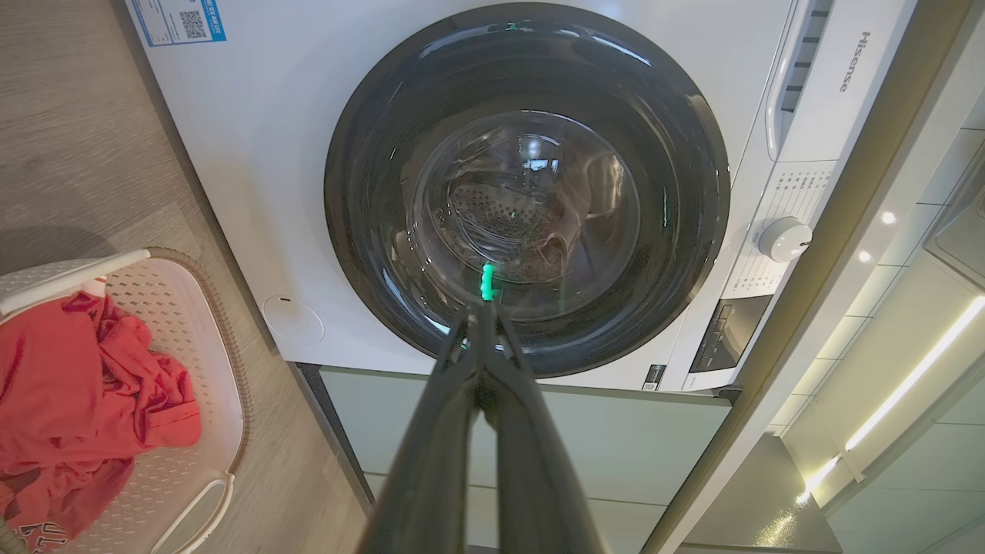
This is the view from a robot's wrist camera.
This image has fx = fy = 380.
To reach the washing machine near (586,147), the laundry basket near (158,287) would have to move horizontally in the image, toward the right.
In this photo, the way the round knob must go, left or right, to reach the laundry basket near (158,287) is left.
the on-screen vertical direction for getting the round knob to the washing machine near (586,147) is up
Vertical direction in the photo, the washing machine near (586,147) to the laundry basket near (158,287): down.
